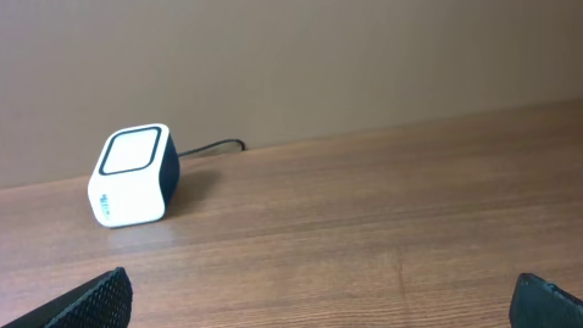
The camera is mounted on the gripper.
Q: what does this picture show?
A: A wooden surface against a plain wall, with a small white and dark device with a cable on the left and black gripper tips at the bottom corners.
Q: Guess how far the spot at pixel x=287, y=210 is from the lens. No need to be exact.
A: 463 mm
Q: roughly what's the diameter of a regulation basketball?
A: about 24 cm
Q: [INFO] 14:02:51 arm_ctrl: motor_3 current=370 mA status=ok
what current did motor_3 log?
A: Motor_3 logged 370 mA.
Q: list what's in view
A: wooden surface, wall, white device, black cable, gripper tips
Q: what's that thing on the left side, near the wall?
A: It's a small boxy white device with dark sides and a dark-outlined square on top.
Q: What's the z-distance of the back wall at x=251, y=50 from the camera? No need to be exact.
A: 565 mm
